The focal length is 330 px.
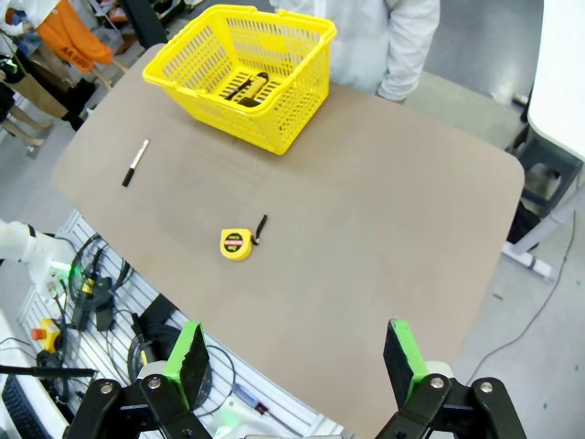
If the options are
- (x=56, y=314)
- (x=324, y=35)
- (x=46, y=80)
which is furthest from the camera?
(x=46, y=80)

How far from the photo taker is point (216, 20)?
66.7 cm

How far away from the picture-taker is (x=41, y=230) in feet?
6.782

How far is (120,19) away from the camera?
267.5cm

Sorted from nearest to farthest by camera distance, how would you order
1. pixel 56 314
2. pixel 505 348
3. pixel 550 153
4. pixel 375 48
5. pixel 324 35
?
pixel 324 35 → pixel 375 48 → pixel 56 314 → pixel 550 153 → pixel 505 348

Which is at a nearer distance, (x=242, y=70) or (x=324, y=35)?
(x=324, y=35)

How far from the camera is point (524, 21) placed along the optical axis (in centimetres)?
181.5

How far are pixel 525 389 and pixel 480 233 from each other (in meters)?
1.169

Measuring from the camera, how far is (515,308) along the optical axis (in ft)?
4.109

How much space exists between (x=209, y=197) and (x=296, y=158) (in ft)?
0.649

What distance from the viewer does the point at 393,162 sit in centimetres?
61.6

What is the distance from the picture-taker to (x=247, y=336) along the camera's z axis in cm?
55.9

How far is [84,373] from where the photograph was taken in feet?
2.051

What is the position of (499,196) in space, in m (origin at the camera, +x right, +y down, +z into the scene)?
(0.393, -0.060, 0.545)

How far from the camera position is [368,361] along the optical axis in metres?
0.500

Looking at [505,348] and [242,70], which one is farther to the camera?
[505,348]

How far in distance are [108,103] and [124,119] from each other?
0.485 ft

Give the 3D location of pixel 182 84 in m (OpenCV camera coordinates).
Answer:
(-0.257, -0.332, 0.695)

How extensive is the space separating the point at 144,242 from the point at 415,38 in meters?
0.794

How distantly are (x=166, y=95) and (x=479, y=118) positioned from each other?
164.7cm

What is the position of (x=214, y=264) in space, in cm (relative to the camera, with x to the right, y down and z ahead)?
(-15.0, 7.1, 62.2)

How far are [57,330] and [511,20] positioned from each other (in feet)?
10.789

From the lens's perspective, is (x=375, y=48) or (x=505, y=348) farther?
(x=505, y=348)
